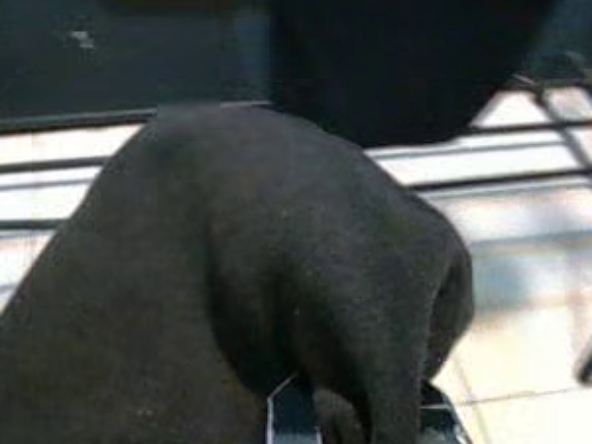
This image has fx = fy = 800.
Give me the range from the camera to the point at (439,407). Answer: The camera sees the point at (439,407) at a depth of 0.083m.
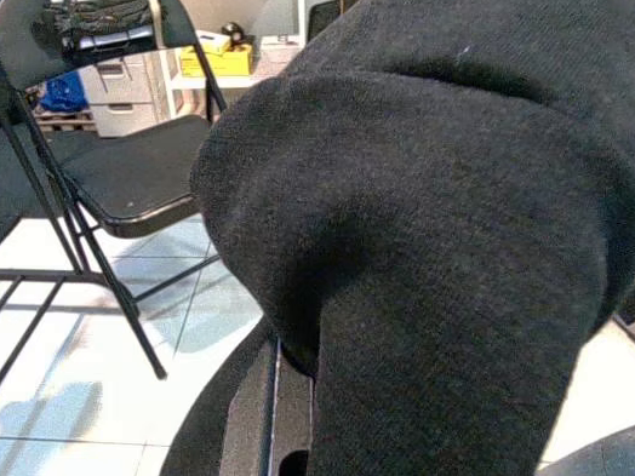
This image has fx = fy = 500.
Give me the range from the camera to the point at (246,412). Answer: The camera sees the point at (246,412) at a depth of 0.071m.
